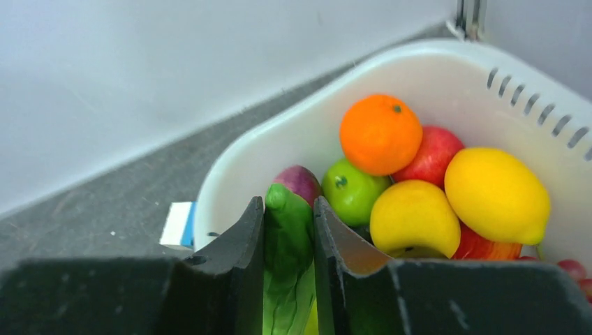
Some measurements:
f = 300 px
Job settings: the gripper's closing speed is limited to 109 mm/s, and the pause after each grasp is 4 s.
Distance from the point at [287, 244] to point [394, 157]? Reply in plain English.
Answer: Roughly 17.3 cm in a straight line.
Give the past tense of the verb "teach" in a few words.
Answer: It is "taught".
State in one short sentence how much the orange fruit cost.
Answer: The photo can't show what the orange fruit cost, so I can't tell.
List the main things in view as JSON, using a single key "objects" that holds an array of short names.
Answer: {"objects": ["white basket", "orange fruit", "green fruit", "red fruit", "yellow fruits", "long green item", "black gripper fingers"]}
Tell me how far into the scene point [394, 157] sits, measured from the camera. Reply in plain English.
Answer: The depth is 26.5 cm.
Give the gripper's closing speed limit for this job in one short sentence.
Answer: The gripper's closing speed is limited to 109 mm/s.
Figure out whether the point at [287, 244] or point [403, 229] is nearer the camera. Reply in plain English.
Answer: The point at [287, 244] is nearer the lens.
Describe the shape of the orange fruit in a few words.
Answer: Round, like a ball.
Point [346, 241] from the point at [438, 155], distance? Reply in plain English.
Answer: 22.3 cm
